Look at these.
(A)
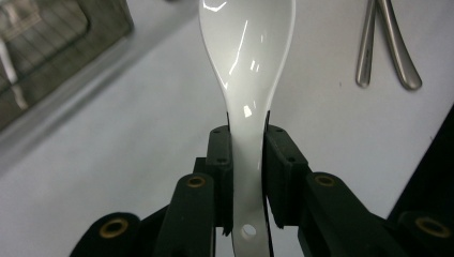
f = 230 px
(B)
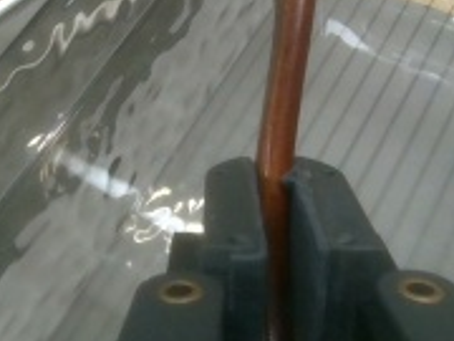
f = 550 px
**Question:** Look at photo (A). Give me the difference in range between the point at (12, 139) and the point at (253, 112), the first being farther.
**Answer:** Around 81mm, I think.

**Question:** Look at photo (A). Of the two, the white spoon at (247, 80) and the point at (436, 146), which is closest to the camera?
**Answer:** the white spoon at (247, 80)

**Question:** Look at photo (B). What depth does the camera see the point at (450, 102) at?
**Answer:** Depth: 238mm.

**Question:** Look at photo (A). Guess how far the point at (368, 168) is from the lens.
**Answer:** 196mm or so.

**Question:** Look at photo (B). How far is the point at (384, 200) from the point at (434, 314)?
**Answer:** I'd say 164mm.

